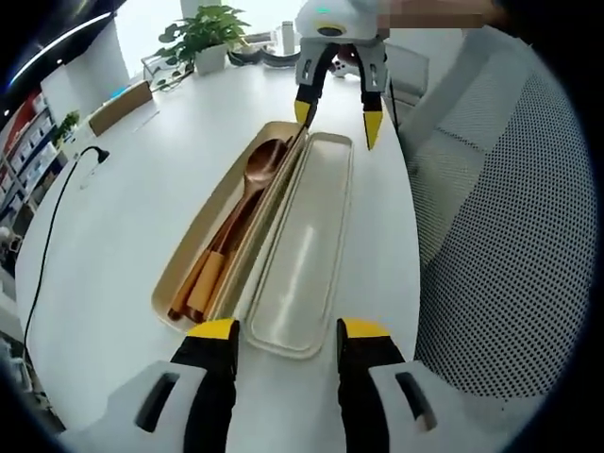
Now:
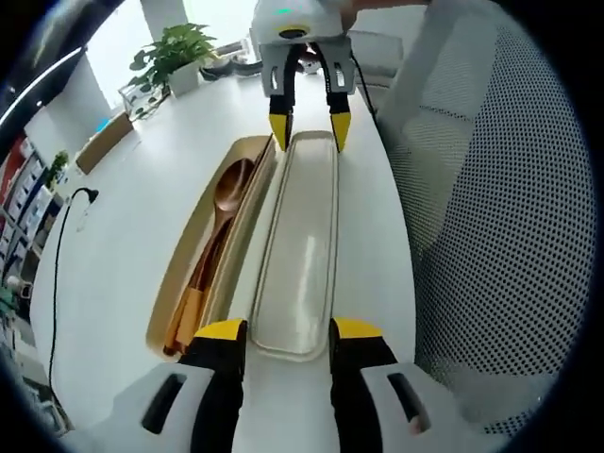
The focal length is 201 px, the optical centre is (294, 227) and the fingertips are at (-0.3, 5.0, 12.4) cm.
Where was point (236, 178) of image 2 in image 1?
[268, 155]
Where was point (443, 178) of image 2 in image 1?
[451, 198]
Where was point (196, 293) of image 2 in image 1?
[217, 257]
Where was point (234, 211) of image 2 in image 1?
[267, 184]
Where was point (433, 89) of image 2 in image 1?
[457, 115]
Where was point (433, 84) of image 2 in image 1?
[457, 111]
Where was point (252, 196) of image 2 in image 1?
[282, 176]
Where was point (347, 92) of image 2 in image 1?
[381, 92]
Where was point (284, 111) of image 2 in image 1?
[309, 101]
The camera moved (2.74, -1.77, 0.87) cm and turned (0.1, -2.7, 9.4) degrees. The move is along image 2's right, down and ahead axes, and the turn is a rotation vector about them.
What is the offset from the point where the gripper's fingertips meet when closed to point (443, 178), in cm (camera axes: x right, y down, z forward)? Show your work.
In image 1: (451, 198)
Lens distortion: too large to triangulate
Estimated depth ≈ 14.0 cm
Right of the camera ≈ 13.5 cm
Down from the camera ≈ -4.4 cm
From the fingertips = (right, down, depth) − fingertips = (13.5, -4.4, 14.0) − (-0.3, 5.0, 12.4) = (13.8, -9.4, 1.6) cm
Between the fingers? no
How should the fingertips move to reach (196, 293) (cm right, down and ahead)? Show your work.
In image 1: (217, 257)
Lens distortion: too large to triangulate
Estimated depth ≈ 13.5 cm
Right of the camera ≈ -7.5 cm
Down from the camera ≈ 5.1 cm
From the fingertips = (right, down, depth) − fingertips = (-7.5, 5.1, 13.5) − (-0.3, 5.0, 12.4) = (-7.2, 0.1, 1.1) cm
Between the fingers? no
